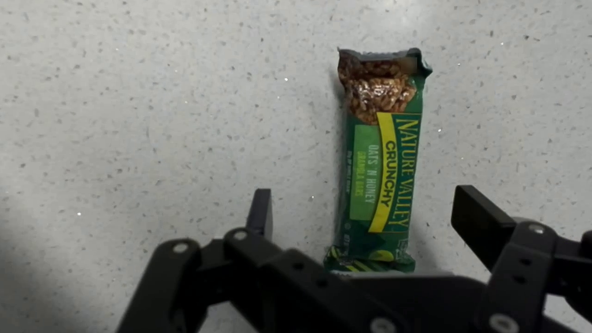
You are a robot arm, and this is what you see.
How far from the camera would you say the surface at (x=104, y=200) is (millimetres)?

approx. 208 millimetres

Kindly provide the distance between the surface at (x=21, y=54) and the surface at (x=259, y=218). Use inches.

approx. 6.9 inches

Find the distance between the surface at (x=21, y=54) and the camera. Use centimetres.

approx. 19.1 centimetres

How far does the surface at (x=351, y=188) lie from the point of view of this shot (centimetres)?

approx. 18.3 centimetres

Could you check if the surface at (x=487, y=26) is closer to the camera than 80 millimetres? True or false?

false

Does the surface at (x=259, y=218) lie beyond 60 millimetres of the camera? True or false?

true

